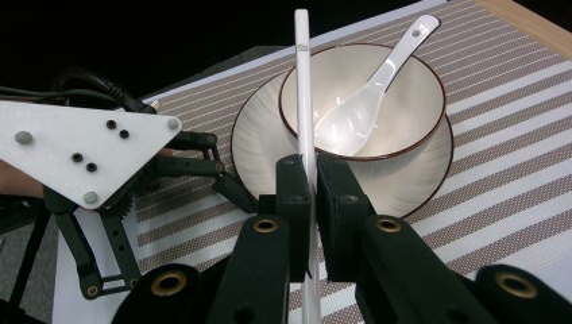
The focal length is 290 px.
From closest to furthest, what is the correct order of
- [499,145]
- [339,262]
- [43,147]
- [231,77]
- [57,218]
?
[339,262] < [43,147] < [57,218] < [499,145] < [231,77]

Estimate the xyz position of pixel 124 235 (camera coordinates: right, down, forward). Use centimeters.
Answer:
(-10.0, 4.6, 18.2)

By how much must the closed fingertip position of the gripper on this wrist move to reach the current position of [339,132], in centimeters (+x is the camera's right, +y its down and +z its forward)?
(3.5, -3.0, 12.6)

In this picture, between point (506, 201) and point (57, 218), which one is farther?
point (506, 201)

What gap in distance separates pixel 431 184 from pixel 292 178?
16.2 cm

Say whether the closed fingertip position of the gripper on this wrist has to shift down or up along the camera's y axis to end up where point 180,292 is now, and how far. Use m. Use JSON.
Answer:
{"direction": "down", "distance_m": 0.017}

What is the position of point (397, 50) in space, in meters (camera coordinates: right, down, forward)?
(0.085, -0.085, 0.222)

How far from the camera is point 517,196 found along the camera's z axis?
0.733 ft

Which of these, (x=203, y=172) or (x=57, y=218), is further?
(x=203, y=172)

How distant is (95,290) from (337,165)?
0.551 feet

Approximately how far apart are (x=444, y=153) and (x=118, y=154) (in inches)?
8.51

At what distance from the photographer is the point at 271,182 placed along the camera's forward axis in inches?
9.80

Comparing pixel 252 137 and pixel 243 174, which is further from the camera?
pixel 252 137

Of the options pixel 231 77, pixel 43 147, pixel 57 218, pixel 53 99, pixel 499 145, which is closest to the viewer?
pixel 43 147

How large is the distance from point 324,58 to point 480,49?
0.203 metres

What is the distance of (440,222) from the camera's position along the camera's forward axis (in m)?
0.221

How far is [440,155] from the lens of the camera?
0.729ft

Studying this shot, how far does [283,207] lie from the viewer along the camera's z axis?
7.5 cm

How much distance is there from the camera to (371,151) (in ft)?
0.832

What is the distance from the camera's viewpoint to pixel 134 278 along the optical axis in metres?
0.180

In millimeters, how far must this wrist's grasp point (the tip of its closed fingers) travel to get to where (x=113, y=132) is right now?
97

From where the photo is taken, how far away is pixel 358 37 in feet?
1.175

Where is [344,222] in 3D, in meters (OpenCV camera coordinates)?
(0.015, 0.015, 0.073)

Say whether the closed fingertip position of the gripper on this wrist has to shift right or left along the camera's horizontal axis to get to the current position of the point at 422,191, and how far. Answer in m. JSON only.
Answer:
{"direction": "right", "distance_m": 0.091}

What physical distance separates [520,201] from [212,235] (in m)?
0.240

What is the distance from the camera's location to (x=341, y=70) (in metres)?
0.245

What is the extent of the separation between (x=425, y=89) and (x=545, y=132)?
130 millimetres
